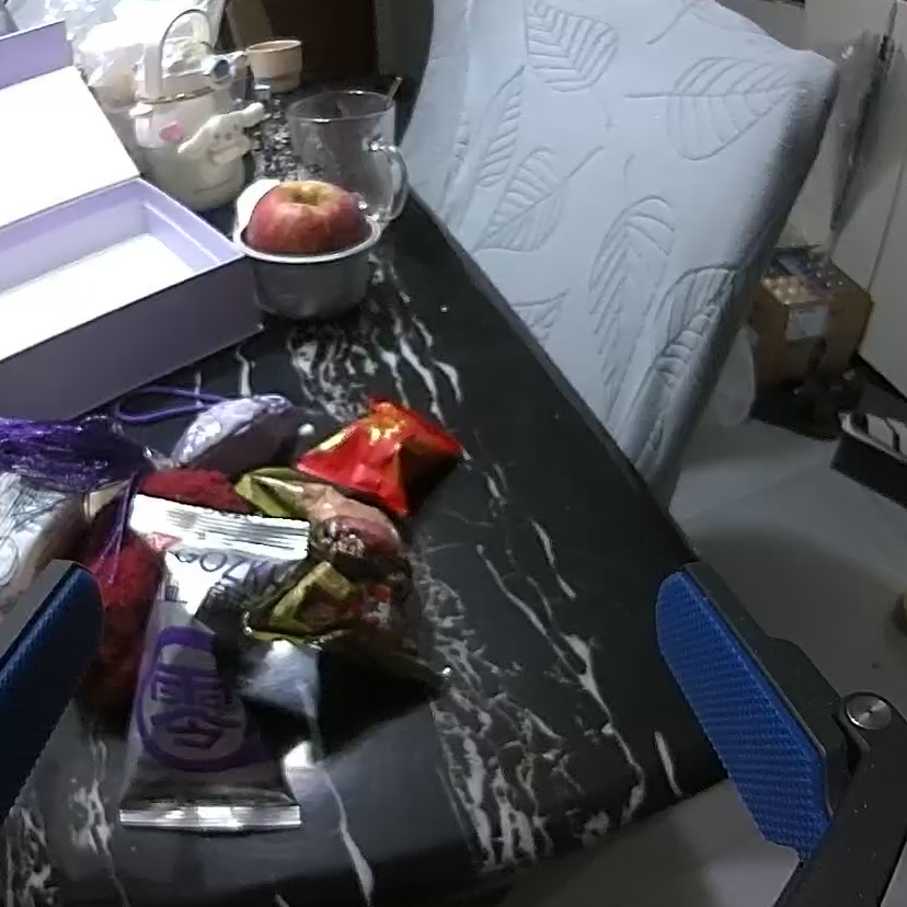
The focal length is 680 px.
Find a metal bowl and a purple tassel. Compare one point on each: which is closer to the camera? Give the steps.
Metal bowl: at (299, 288), depth ≈ 42.6 cm
Purple tassel: at (75, 457), depth ≈ 25.9 cm
Comparison: 25.9 < 42.6
Closer: purple tassel
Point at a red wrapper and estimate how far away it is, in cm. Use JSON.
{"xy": [391, 451], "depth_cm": 31.1}
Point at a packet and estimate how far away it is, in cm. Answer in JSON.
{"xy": [203, 768], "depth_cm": 19.5}
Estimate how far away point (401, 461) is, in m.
0.317
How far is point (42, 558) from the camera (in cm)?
23.1
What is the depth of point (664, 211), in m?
0.470
